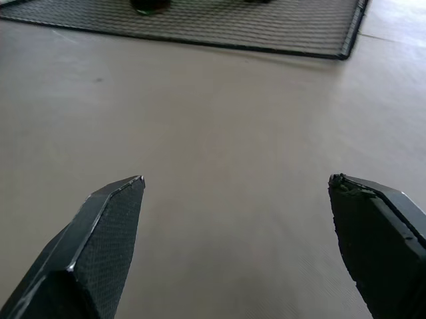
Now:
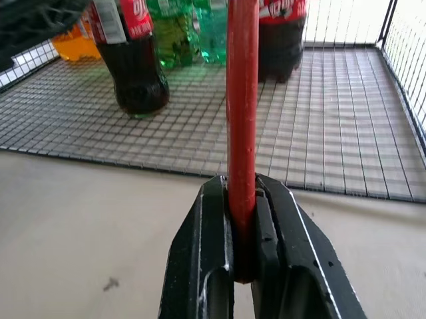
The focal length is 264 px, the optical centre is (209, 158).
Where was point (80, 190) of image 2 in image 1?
[89, 45]
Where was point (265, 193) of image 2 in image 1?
on the gripper
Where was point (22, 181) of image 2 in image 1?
[48, 39]
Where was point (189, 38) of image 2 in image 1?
out of view
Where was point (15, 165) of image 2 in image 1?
[44, 32]
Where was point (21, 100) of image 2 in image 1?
out of view
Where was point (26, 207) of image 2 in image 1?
[49, 50]
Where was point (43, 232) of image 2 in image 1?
[59, 60]
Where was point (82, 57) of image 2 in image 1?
out of view
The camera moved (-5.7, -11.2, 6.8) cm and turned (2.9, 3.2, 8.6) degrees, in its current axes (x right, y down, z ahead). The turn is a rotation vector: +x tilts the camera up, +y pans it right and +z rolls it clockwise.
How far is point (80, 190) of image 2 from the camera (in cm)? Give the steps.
In image 1: (89, 45)
Lens distortion: small
Corrected for the turn = (89, 45) rotated by (-2.9, -3.2, -8.6) degrees = (58, 78)
Disparity in y = 78 − 190 = -112 px
Pixels from centre = 78 − 158 = -80 px
Depth = (focal length × move down − pixels from centre × move ahead) / disparity = (264 × (-11.2) − (-80) × 6.8) / (-112) = (-2956.8 − (-544)) / (-112) = -2412.8 / (-112) = 21.5 cm
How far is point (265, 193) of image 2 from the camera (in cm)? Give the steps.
In image 1: it moves with the camera, so can't triangulate
Estimated depth ≈ 7.5 cm
